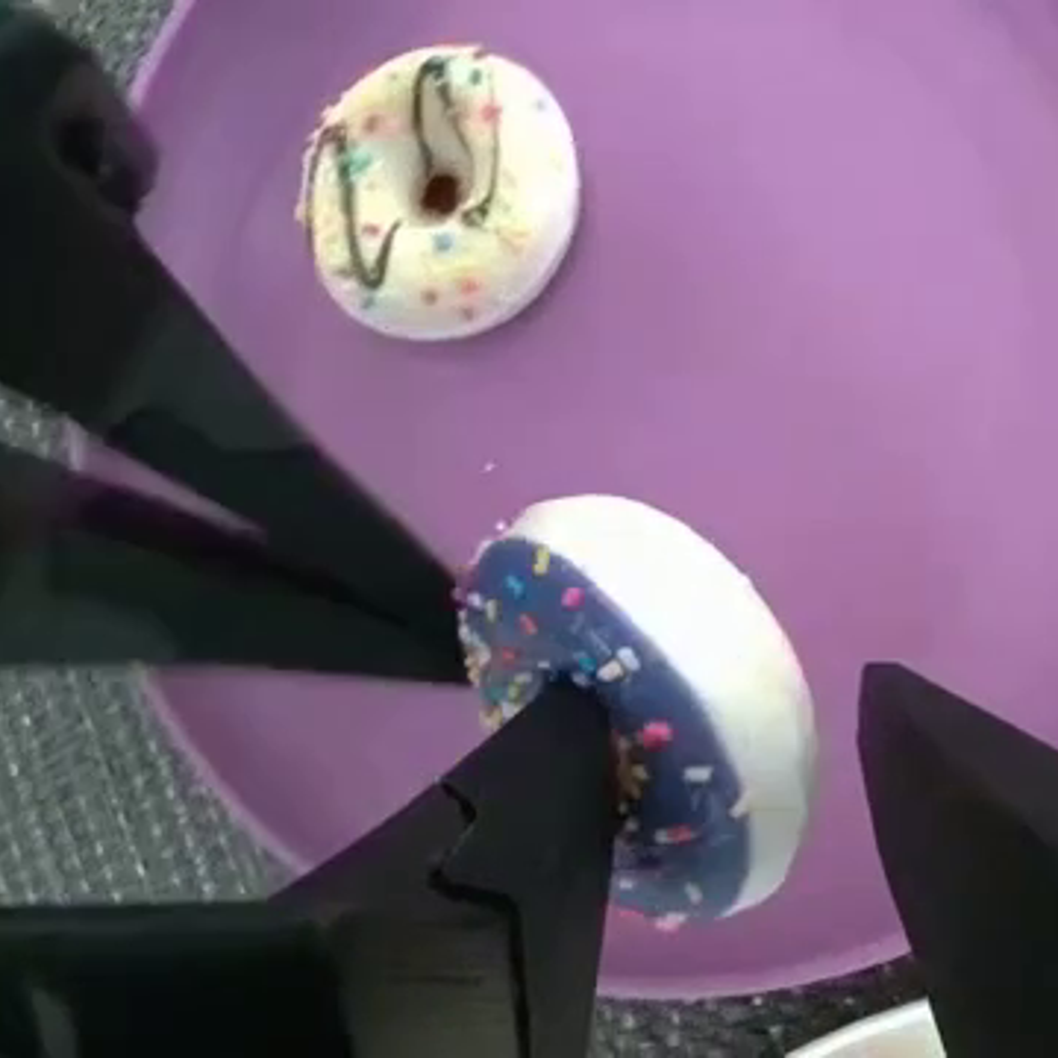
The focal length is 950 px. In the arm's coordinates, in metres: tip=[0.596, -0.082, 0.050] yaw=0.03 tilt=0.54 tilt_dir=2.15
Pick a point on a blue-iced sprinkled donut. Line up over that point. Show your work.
Blue-iced sprinkled donut: pixel (606, 603)
Where the gripper would land: (737, 697)
Error right in the image ~ -0.007 m
Error up in the image ~ 0.010 m
Image right, in the arm's axes = (cos(yaw), sin(yaw)) = (cos(0.03), sin(0.03)) = (1.000, 0.030)
Image up, in the arm's axes = (-sin(yaw), cos(yaw)) = (-0.030, 1.000)
Move = error right * image right + error up * image up = -0.007 * (1.000, 0.030) + 0.010 * (-0.030, 1.000) = (-0.007, 0.010) m
Goal = tip + move = (0.596, -0.082) + (-0.007, 0.010) = (0.589, -0.072) m
Length of the move = sqrt((-0.007)**2 + 0.010**2) = 0.012 m
Lined up before moving (within 0.02 m)? 0.012 < 0.02, so yes
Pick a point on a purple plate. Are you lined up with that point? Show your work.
Purple plate: pixel (941, 333)
Where the gripper would land: (737, 697)
Error right in the image ~ 0.024 m
Error up in the image ~ 0.053 m
Image right, in the arm's axes = (cos(yaw), sin(yaw)) = (cos(0.03), sin(0.03)) = (1.000, 0.030)
Image up, in the arm's axes = (-sin(yaw), cos(yaw)) = (-0.030, 1.000)
Move = error right * image right + error up * image up = 0.024 * (1.000, 0.030) + 0.053 * (-0.030, 1.000) = (0.022, 0.054) m
Goal = tip + move = (0.596, -0.082) + (0.022, 0.054) = (0.618, -0.028) m
Length of the move = sqrt(0.022**2 + 0.054**2) = 0.058 m
Lined up (within 0.02 m)? 0.058 >= 0.02, so no
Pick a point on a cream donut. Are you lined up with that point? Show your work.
Cream donut: pixel (439, 204)
Where the gripper would land: (737, 697)
Error right in the image ~ -0.055 m
Error up in the image ~ 0.078 m
Image right, in the arm's axes = (cos(yaw), sin(yaw)) = (cos(0.03), sin(0.03)) = (1.000, 0.030)
Image up, in the arm's axes = (-sin(yaw), cos(yaw)) = (-0.030, 1.000)
Move = error right * image right + error up * image up = -0.055 * (1.000, 0.030) + 0.078 * (-0.030, 1.000) = (-0.057, 0.076) m
Goal = tip + move = (0.596, -0.082) + (-0.057, 0.076) = (0.539, -0.006) m
Length of the move = sqrt((-0.057)**2 + 0.076**2) = 0.095 m
Lined up (within 0.02 m)? 0.095 >= 0.02, so no
